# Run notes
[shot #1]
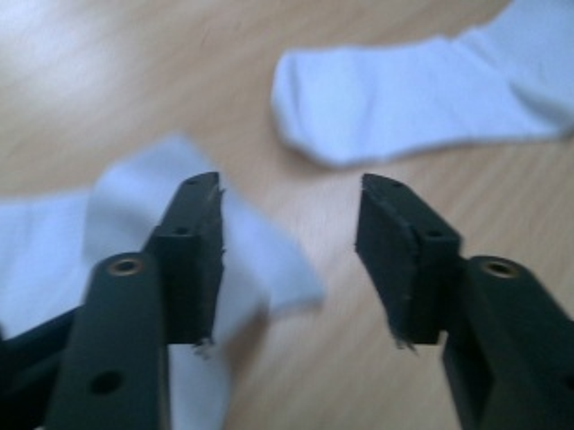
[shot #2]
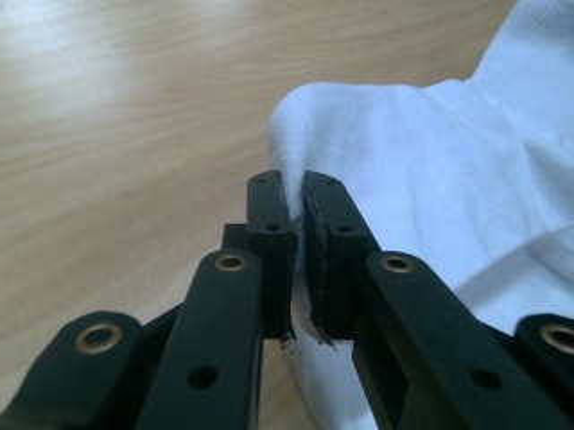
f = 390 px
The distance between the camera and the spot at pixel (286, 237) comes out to 8 cm.
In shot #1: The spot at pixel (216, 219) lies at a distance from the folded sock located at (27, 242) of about 12 cm.
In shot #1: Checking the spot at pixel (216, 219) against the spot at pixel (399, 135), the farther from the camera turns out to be the spot at pixel (399, 135).
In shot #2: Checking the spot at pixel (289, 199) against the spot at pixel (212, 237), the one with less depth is the spot at pixel (289, 199).
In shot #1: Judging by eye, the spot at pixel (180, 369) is 15 cm from the camera.
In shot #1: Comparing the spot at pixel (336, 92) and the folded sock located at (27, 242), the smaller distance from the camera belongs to the folded sock located at (27, 242).
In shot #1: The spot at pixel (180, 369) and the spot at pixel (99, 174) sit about 10 cm from each other.
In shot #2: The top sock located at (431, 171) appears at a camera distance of 17 cm.
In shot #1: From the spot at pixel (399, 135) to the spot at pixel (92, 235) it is 16 cm.
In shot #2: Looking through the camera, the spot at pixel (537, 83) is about 22 cm away.
